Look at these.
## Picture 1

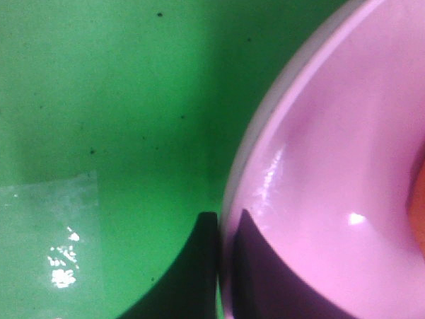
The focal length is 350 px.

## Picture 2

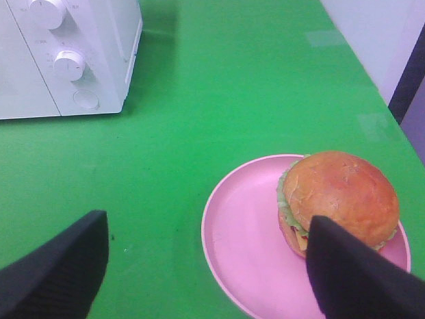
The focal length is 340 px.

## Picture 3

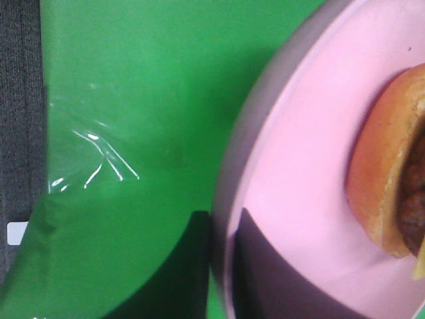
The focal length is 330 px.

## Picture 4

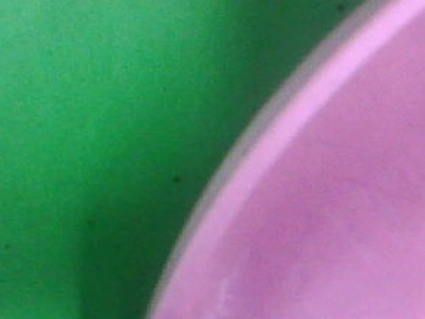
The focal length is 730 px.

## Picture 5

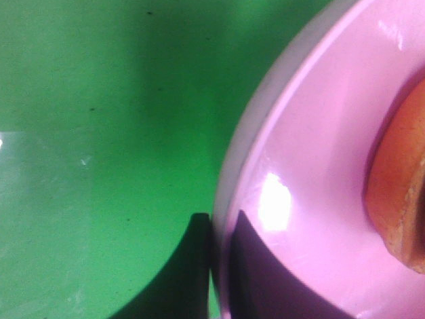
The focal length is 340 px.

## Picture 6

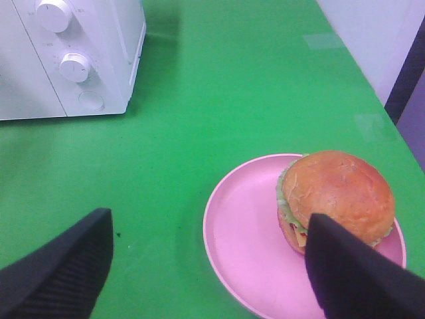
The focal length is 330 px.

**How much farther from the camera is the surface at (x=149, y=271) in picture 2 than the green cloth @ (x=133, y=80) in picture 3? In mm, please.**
181 millimetres

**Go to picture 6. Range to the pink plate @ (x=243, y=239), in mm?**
387 millimetres

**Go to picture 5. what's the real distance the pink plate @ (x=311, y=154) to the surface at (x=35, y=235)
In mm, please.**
135 millimetres

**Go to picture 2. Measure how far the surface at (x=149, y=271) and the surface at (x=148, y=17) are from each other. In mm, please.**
567 millimetres

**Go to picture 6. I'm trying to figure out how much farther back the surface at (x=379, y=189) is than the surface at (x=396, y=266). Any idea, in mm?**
225 millimetres

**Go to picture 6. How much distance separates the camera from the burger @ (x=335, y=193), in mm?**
312 millimetres

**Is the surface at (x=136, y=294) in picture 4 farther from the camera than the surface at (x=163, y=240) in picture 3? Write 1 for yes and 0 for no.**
0

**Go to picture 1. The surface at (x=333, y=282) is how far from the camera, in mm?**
150 millimetres

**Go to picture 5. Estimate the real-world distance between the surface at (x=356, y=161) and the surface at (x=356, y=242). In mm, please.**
40 millimetres

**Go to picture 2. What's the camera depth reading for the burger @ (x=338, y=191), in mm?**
314 millimetres

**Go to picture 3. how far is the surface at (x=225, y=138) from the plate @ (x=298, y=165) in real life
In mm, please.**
111 millimetres

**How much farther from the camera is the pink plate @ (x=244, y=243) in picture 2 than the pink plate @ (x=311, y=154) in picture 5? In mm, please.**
252 millimetres

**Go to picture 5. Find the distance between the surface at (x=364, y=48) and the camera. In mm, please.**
126 millimetres

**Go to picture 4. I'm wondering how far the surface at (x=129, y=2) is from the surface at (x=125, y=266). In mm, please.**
43 millimetres

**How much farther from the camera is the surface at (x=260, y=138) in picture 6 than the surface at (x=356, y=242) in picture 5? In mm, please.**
334 millimetres

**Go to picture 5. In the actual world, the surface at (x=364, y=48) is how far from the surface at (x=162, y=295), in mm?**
111 millimetres

